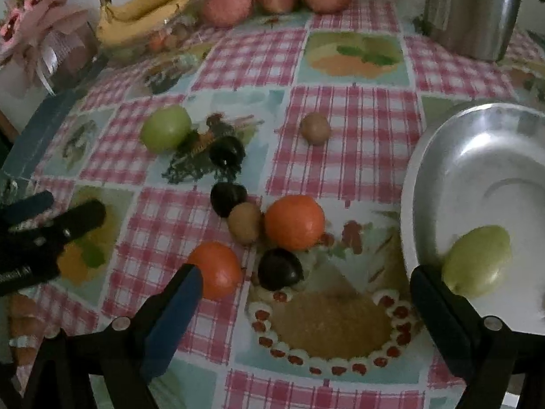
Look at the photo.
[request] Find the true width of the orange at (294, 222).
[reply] The orange at (294, 222): about 3.6 centimeters.
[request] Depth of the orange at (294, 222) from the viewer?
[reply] Depth: 15.4 centimeters.
